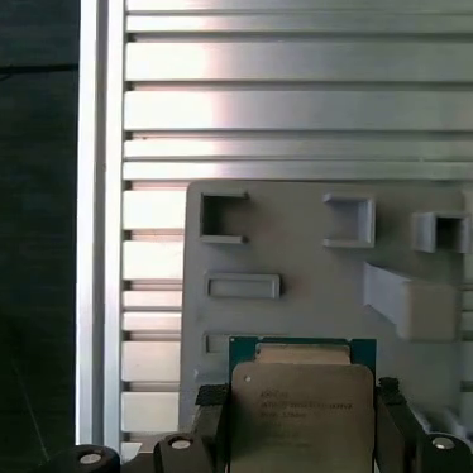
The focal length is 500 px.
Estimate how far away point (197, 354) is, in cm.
38.7
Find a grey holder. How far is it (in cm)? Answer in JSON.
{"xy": [438, 230], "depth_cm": 38.3}
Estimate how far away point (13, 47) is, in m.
1.288
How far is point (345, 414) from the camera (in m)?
0.149
